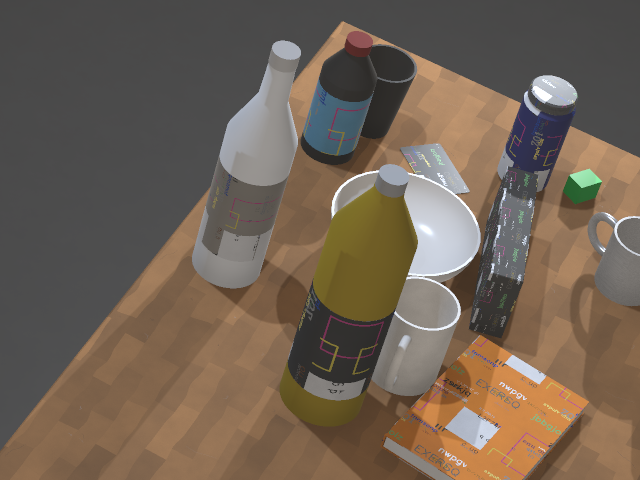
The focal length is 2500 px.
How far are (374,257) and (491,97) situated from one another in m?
0.67

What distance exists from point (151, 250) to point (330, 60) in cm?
132.9

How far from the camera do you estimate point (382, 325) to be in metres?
2.49

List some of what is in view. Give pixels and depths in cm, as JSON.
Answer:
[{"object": "bottle", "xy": [351, 303], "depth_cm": 245.5}, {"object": "mug", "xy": [618, 259], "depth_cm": 278.5}]

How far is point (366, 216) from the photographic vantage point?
241.1cm

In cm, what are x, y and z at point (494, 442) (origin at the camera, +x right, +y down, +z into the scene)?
(18.0, 20.9, 258.4)

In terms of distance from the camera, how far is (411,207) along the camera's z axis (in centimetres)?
282.8

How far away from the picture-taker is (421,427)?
8.451 feet

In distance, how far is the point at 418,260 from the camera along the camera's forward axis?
9.141 feet

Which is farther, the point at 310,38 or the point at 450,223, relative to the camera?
the point at 310,38

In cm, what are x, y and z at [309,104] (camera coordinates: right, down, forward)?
(-1.2, -16.0, 295.0)

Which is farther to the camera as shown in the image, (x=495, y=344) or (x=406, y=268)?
(x=495, y=344)

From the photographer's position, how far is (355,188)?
280.1 cm

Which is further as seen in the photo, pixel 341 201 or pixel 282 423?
pixel 341 201

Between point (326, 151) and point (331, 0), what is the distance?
1.88 m

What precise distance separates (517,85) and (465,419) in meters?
2.12

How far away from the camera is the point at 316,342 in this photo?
2504mm

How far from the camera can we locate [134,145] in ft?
14.04
